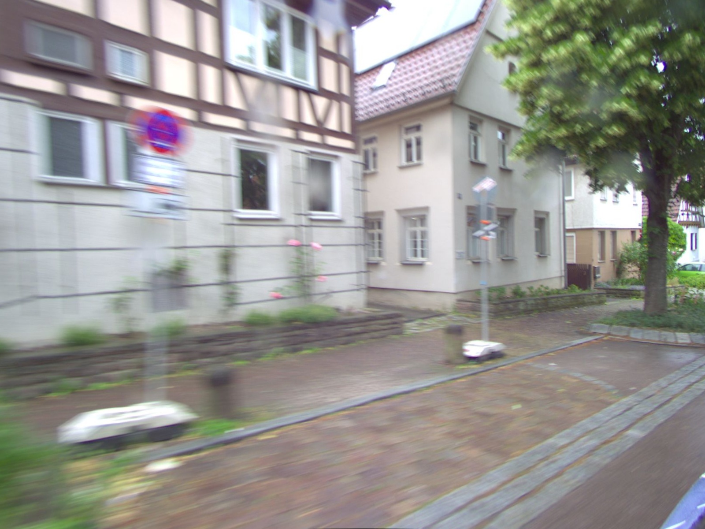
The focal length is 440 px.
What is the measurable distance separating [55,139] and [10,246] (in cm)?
134

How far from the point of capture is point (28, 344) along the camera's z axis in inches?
201

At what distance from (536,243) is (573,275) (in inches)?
220

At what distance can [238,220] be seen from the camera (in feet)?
23.1

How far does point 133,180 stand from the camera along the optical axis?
6.08 meters

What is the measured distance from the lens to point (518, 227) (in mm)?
13356

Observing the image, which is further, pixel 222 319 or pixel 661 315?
pixel 661 315

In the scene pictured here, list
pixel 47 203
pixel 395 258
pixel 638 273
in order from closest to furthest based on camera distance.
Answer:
pixel 47 203 < pixel 395 258 < pixel 638 273

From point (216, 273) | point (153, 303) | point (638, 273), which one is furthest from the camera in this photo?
point (638, 273)

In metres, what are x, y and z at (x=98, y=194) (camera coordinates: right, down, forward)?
(-3.24, -0.86, 5.66)

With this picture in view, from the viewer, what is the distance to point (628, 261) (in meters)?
19.9

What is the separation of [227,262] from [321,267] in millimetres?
1824

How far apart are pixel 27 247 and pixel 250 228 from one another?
9.65ft

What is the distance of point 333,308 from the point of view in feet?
24.4

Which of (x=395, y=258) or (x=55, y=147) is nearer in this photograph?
(x=55, y=147)

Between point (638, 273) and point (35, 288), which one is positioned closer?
point (35, 288)

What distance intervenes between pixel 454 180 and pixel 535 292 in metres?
4.43

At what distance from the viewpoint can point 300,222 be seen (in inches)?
312

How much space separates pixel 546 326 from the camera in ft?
30.5

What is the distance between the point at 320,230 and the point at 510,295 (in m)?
7.25

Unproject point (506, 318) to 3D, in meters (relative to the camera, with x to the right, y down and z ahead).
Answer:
(3.72, 1.23, 10.42)

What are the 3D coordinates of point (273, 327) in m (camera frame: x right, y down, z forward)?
(-1.22, 0.94, 6.85)

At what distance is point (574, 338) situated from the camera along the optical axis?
8.12 metres
